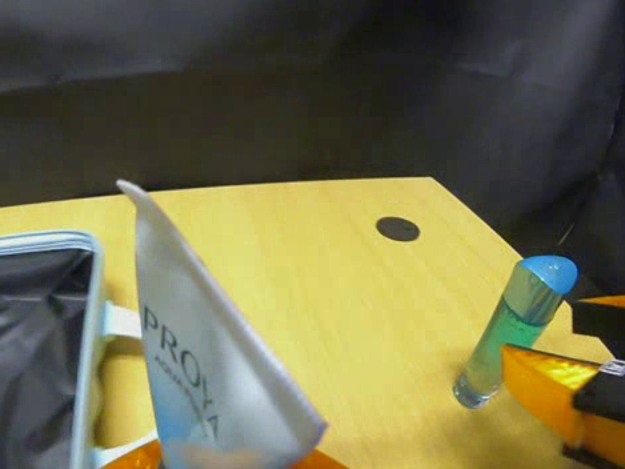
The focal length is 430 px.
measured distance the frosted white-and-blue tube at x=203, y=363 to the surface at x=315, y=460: 6.7 cm.
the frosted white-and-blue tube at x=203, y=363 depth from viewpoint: 8.3 cm.
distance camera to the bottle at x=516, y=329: 25.2 cm.
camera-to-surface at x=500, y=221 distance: 71.4 cm.
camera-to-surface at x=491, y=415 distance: 29.8 cm.
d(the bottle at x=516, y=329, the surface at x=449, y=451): 11.4 cm.
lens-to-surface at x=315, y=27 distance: 46.0 cm.
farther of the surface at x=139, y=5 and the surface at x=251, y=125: The surface at x=251, y=125.
